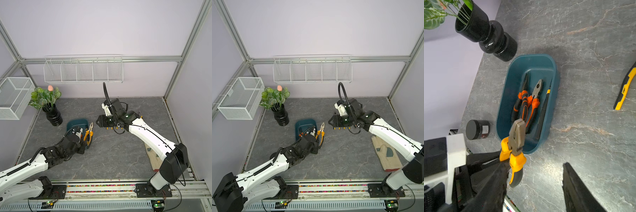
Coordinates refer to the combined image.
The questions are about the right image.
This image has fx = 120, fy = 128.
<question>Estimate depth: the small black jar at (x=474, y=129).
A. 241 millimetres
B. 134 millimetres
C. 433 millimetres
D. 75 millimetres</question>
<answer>C</answer>
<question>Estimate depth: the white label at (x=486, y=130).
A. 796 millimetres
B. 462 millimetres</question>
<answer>B</answer>
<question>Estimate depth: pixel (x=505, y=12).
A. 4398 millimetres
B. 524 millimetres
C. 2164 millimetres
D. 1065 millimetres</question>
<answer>B</answer>
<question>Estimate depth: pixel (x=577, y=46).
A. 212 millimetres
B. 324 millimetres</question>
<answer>B</answer>
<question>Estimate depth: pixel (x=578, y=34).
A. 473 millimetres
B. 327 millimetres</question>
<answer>B</answer>
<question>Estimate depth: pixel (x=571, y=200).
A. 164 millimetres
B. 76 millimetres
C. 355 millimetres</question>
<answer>B</answer>
